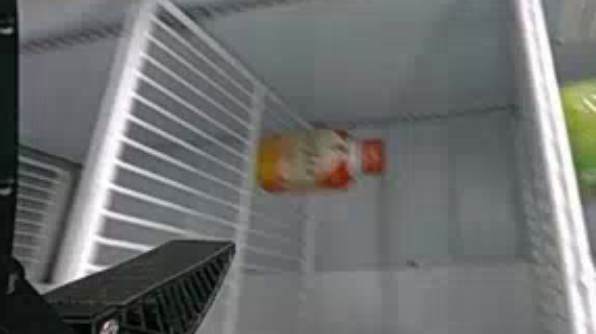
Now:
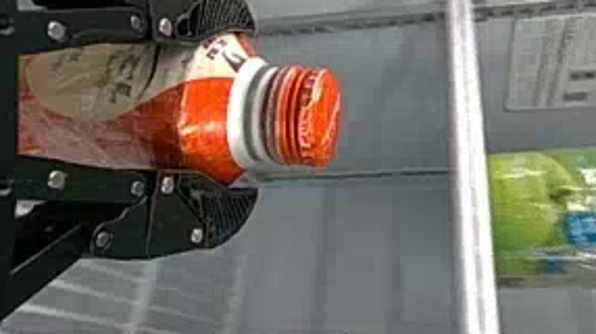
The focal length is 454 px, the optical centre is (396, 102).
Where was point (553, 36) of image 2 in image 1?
out of view
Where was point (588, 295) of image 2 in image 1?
out of view
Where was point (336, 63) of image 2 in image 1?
[394, 13]
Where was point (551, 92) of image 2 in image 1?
out of view
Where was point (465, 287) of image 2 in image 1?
[555, 201]
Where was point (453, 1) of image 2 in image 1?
out of view
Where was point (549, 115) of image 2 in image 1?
out of view
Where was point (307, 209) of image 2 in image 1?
hidden
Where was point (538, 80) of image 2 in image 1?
[589, 11]
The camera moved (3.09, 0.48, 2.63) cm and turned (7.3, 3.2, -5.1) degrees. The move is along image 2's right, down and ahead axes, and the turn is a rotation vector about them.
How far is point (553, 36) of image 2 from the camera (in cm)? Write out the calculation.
In image 1: out of view, so can't triangulate
Estimated depth ~ 34.9 cm
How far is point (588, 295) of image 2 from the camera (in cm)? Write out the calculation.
In image 1: out of view, so can't triangulate
Estimated depth ~ 49.4 cm
